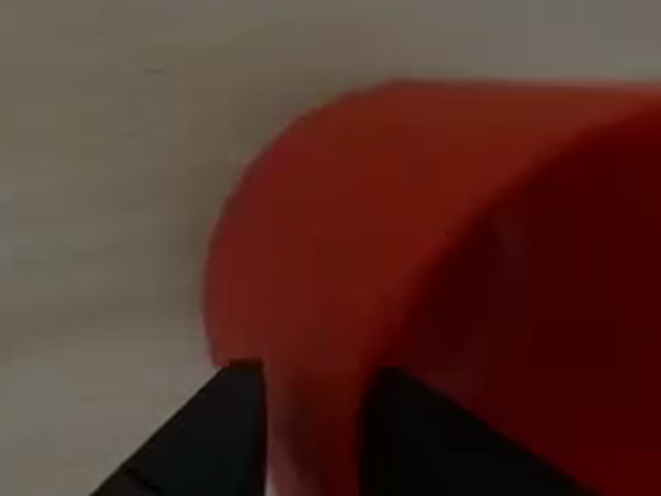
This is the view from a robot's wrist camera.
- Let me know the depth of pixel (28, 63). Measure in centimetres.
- 17.2 cm
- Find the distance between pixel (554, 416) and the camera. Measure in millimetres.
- 180 mm
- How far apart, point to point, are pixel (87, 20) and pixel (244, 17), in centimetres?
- 3.2 cm
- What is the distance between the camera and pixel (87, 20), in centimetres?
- 17.3 cm
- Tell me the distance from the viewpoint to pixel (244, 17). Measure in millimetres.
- 181 mm
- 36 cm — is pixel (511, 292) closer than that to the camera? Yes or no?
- yes
